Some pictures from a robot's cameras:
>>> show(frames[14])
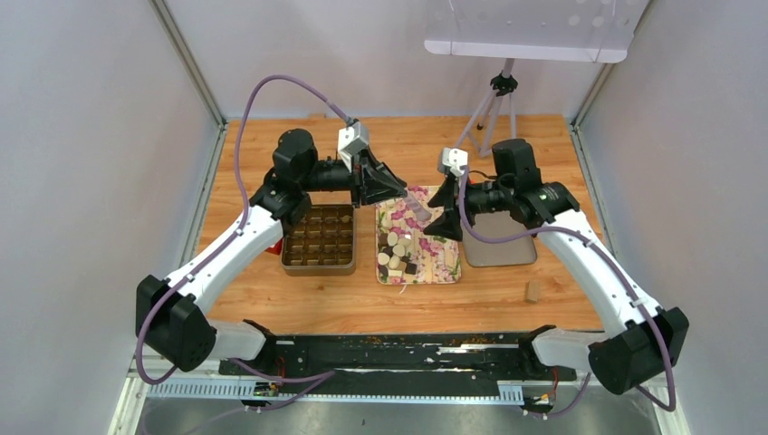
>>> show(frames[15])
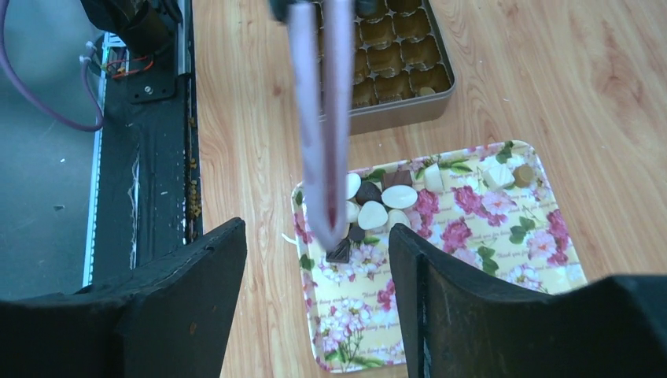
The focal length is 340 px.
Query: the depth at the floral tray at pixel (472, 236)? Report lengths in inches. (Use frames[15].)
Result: 15.1 inches
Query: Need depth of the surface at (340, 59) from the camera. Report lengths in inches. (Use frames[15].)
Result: 3.7 inches
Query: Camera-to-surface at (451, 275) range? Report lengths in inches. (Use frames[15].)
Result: 3.3 inches
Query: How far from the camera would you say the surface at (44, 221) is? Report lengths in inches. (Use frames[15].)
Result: 17.1 inches
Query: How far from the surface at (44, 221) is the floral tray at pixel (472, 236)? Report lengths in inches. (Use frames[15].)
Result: 21.1 inches
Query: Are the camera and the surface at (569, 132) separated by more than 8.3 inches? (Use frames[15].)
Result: Yes
